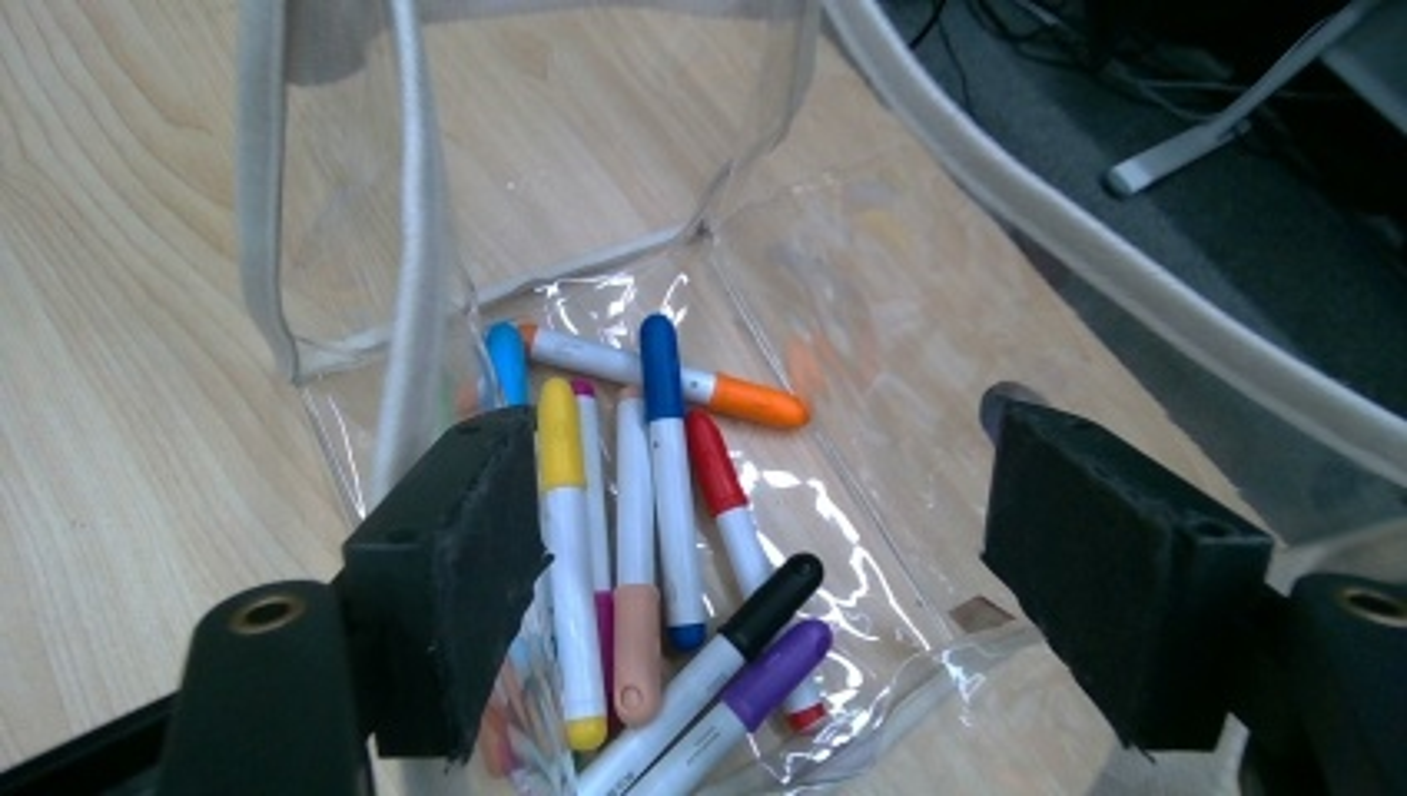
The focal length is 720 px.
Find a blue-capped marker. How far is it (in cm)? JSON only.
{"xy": [685, 618], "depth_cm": 26.8}
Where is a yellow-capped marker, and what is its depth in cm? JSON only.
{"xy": [559, 422], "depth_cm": 28.3}
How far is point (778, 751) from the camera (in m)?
0.274
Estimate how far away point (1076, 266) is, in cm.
13.6
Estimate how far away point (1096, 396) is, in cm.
38.8
